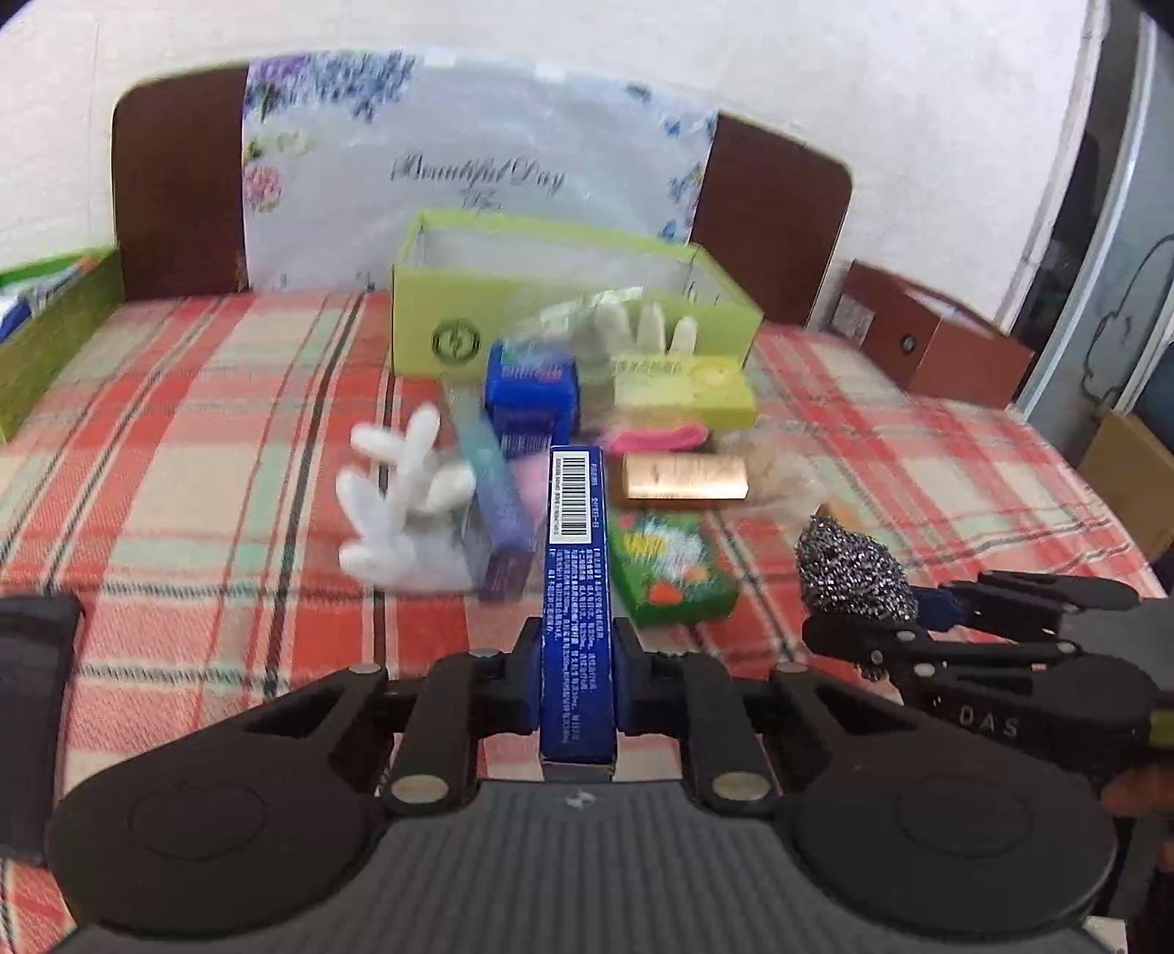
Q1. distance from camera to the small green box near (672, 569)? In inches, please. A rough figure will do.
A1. Approximately 11 in.

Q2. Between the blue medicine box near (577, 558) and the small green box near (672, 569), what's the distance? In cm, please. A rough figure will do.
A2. Estimated: 14 cm.

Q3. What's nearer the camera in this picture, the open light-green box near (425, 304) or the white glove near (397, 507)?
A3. Pretty sure it's the white glove.

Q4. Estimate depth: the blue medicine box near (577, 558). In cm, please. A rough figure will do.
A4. 14 cm from the camera.

